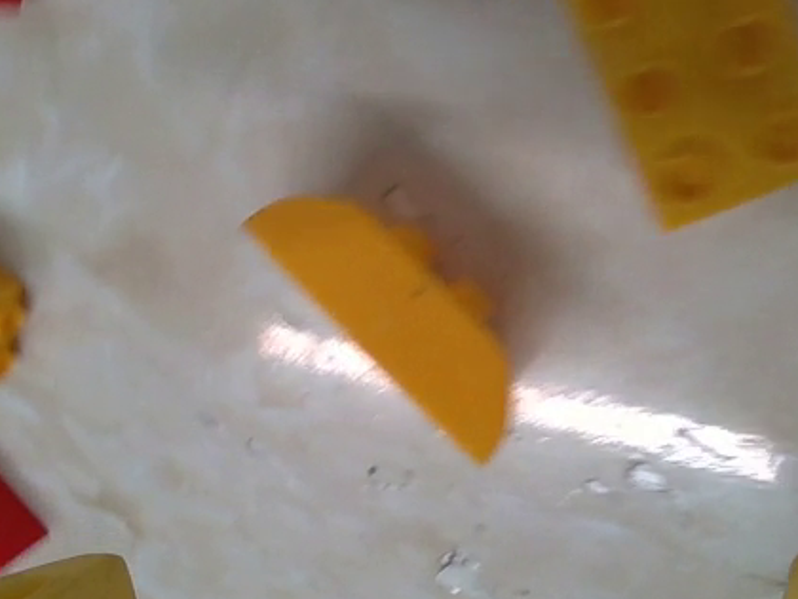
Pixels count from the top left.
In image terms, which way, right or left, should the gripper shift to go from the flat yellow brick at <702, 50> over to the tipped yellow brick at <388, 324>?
left
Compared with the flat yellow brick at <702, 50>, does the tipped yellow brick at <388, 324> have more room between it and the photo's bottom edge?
no
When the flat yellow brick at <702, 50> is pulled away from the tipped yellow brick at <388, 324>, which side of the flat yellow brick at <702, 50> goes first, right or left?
right
